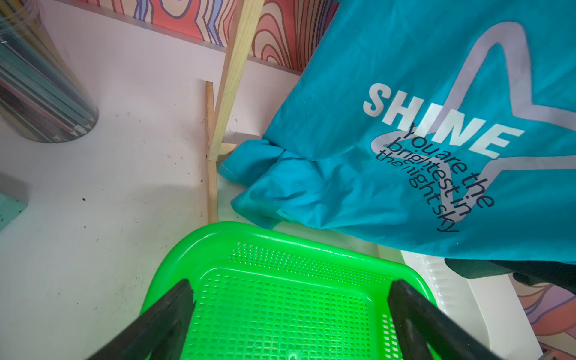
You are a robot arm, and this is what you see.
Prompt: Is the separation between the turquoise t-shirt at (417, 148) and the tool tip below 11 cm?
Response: Nope.

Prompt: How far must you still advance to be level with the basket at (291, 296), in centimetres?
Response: 13.0 cm.

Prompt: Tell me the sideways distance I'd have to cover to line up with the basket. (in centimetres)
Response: Right by 0.3 cm.

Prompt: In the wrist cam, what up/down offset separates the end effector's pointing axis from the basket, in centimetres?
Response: Down by 19.7 cm.

